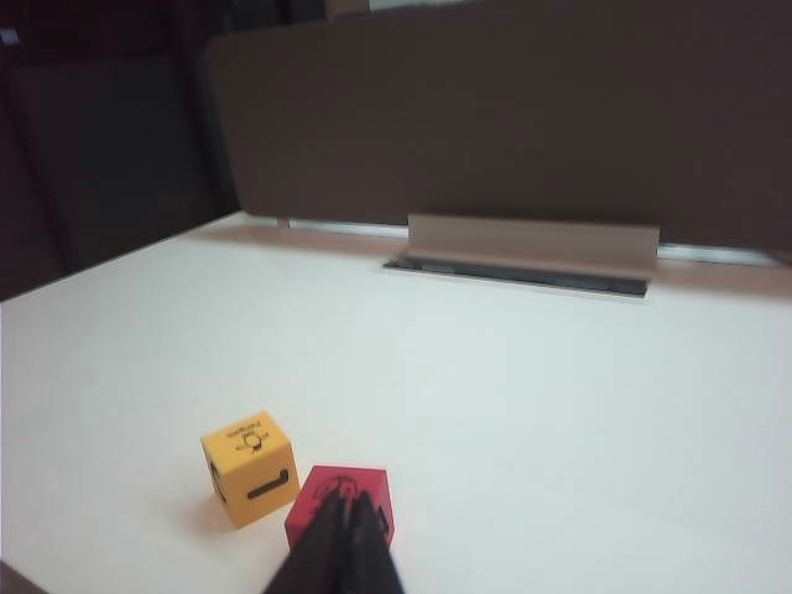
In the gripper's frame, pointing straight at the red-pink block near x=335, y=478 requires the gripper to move down.
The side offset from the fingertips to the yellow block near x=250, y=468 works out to 10.0 cm to the left.
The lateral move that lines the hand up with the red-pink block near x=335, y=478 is 3.7 cm to the left.
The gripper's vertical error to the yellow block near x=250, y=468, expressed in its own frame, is 22.1 cm down.
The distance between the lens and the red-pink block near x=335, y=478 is 35.8 cm.
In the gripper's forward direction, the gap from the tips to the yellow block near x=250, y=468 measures 20.3 cm.
